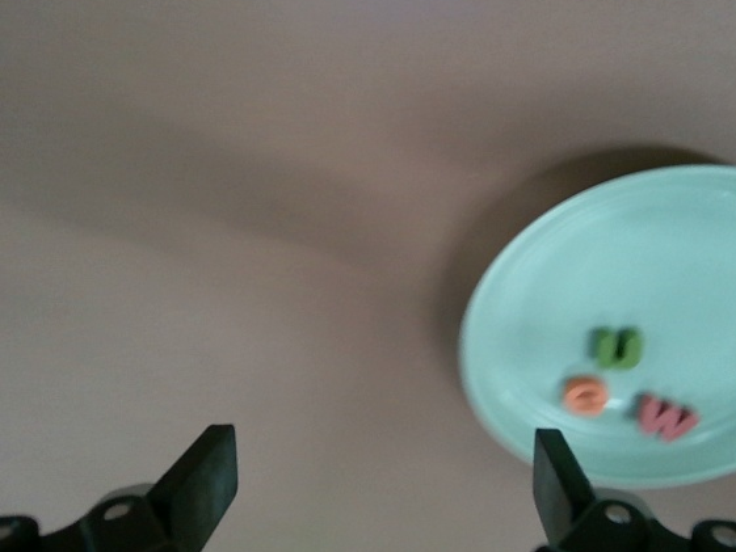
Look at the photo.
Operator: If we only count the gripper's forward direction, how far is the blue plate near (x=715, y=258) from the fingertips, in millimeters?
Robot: Approximately 87 mm.
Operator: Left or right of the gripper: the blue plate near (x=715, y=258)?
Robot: Right.
